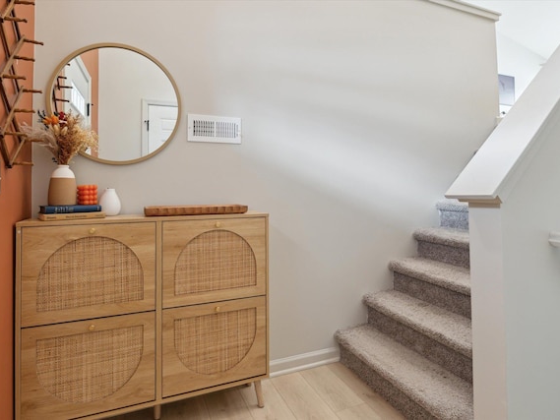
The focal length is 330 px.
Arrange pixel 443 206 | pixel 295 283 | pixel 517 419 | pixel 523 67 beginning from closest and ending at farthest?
pixel 517 419, pixel 295 283, pixel 443 206, pixel 523 67

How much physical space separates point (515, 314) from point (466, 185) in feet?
1.49

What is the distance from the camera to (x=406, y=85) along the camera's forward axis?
2.48m

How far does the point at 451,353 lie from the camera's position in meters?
1.64

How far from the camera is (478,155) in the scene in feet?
4.04

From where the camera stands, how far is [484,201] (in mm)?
1133

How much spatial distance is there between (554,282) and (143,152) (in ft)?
6.09

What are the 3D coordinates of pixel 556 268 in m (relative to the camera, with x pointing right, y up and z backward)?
(1.01, -0.21, -1.23)

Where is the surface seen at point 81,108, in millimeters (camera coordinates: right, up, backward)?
(-970, 494, -1598)

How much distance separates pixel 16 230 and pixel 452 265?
231cm

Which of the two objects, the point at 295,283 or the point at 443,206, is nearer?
the point at 295,283

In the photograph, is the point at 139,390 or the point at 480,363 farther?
the point at 139,390

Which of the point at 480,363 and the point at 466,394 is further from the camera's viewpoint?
the point at 466,394

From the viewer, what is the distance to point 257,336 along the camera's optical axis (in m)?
1.64

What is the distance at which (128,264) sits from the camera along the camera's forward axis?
1.40 metres

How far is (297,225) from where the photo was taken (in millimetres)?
2085

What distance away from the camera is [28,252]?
49.0 inches

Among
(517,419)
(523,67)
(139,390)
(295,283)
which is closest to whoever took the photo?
(517,419)

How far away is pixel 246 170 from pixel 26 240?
110 centimetres

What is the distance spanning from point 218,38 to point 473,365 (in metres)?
1.98

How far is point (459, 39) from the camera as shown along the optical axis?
8.90ft

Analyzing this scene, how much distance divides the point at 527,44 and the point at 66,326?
5.93 metres

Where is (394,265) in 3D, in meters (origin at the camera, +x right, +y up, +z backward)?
(0.79, -0.38, -2.33)
